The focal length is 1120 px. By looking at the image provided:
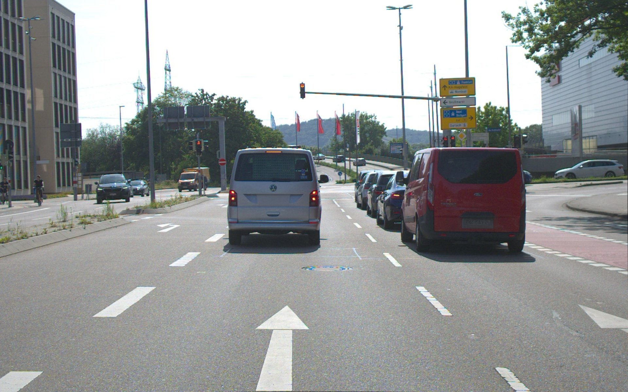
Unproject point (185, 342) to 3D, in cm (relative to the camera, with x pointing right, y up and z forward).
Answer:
(-111, -131, 982)

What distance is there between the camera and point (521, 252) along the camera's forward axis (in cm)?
2070

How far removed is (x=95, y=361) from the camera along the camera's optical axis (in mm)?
8853

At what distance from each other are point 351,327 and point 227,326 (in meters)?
1.21

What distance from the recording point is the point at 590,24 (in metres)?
42.5

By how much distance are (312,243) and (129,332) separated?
12474mm

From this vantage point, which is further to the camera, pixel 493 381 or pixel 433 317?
pixel 433 317

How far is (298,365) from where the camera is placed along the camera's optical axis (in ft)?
28.7

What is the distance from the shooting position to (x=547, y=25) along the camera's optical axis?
40.3 meters

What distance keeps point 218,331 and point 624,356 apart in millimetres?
3735

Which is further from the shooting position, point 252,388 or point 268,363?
point 268,363

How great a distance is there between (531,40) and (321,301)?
1224 inches

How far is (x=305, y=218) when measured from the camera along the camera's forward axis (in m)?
21.6

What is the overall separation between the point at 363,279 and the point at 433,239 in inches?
220

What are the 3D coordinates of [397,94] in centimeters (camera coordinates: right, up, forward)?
(474, 538, 6227)

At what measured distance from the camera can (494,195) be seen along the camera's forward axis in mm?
20332

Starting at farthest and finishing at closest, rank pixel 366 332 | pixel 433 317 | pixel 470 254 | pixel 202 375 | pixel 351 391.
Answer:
pixel 470 254 → pixel 433 317 → pixel 366 332 → pixel 202 375 → pixel 351 391

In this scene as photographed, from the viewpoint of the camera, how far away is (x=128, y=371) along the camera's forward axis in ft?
27.9

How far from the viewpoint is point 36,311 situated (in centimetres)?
1184

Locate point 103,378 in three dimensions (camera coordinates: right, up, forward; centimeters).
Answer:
(-151, -135, 812)

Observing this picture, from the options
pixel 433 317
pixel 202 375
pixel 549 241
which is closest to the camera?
pixel 202 375

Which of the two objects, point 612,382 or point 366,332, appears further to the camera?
point 366,332

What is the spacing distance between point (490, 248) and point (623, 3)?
16719mm
